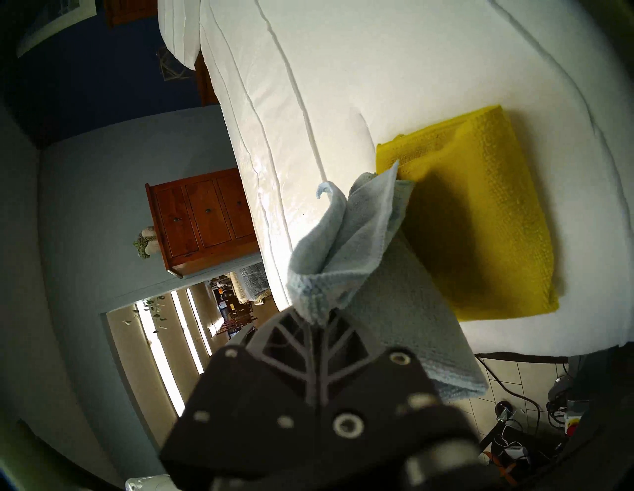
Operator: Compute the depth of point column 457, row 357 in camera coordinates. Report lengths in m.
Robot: Around 0.113 metres
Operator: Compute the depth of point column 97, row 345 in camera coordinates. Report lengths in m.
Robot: Around 1.566 metres
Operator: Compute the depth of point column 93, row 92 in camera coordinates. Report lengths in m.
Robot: Around 1.574 metres
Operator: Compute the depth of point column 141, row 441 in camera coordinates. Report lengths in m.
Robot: Around 1.487 metres
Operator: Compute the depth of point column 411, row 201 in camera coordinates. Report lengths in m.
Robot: Around 0.166 metres
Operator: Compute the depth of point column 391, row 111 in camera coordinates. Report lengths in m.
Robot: Around 0.198 metres
